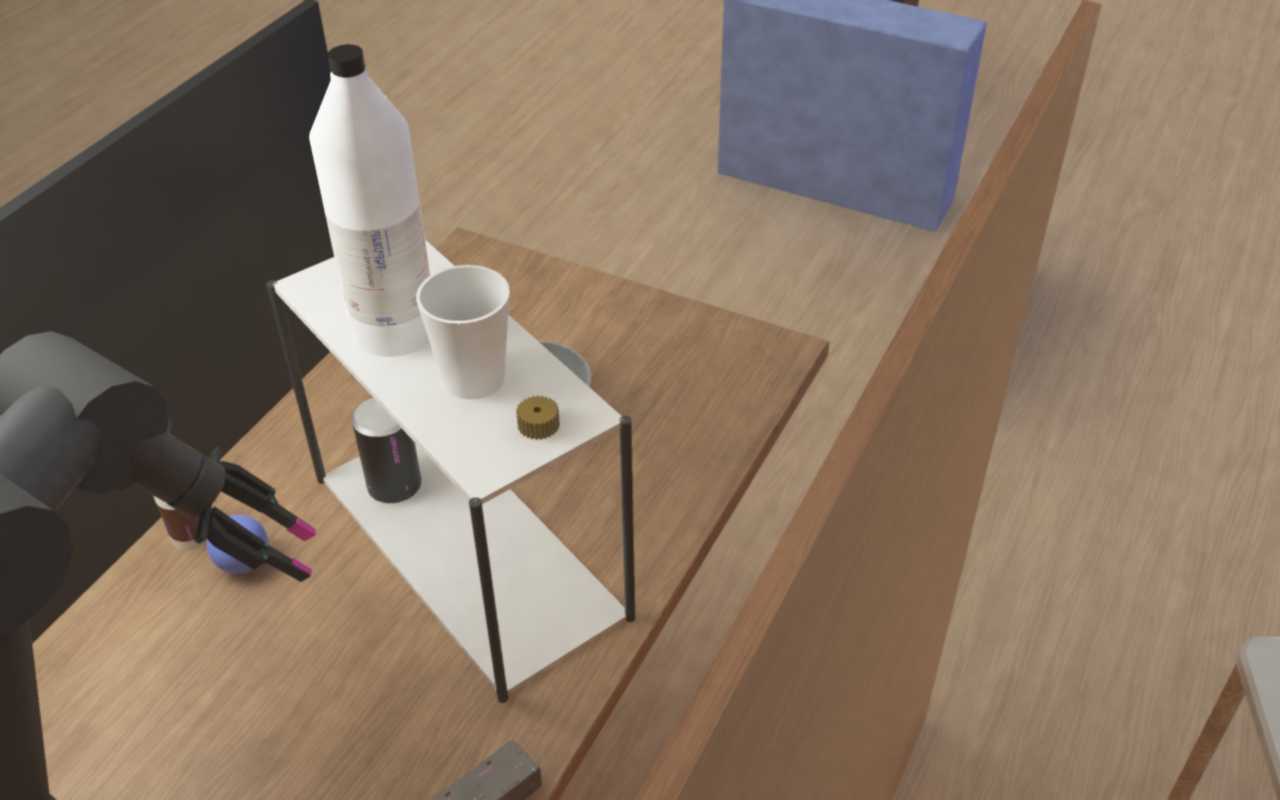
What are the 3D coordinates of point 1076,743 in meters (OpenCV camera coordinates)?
(0.730, 0.574, 2.208)

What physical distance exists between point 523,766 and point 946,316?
60.3 centimetres

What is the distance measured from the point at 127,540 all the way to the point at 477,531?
863mm

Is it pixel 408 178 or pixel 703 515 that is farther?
pixel 703 515

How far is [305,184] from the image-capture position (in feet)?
6.417

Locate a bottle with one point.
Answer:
(371,208)

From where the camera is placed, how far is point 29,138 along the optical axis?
360.9cm

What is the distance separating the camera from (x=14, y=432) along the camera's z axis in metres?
1.040

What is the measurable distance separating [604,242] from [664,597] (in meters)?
1.864

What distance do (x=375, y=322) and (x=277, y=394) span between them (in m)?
0.827

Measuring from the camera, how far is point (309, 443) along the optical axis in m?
1.565

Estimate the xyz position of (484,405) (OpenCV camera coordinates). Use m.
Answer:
(-0.149, 0.005, 1.267)

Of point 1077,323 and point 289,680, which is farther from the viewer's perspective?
point 1077,323

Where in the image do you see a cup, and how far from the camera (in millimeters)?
(469, 342), 1211 millimeters

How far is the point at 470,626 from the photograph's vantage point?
4.736ft

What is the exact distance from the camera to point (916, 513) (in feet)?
4.138

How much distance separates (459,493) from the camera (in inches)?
62.50

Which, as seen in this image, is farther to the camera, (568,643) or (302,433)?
(302,433)

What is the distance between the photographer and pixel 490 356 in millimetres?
1237
